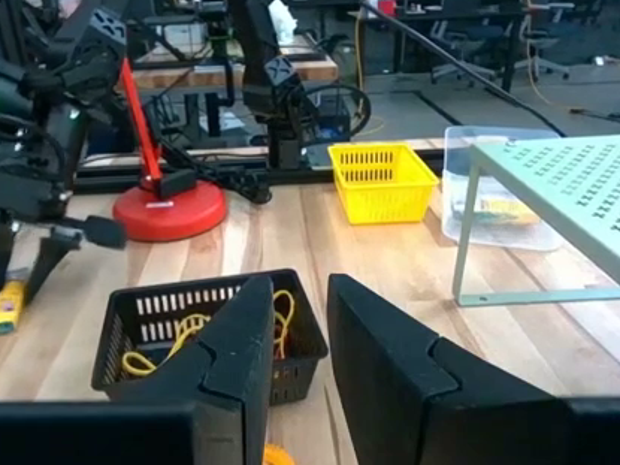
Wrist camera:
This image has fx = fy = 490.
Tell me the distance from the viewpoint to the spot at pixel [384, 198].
About 59 centimetres.
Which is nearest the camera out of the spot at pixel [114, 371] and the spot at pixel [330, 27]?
The spot at pixel [114, 371].
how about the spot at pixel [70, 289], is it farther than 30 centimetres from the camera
Yes.
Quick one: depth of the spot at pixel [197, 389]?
About 6 centimetres.
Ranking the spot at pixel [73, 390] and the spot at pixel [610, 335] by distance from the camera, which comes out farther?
The spot at pixel [610, 335].
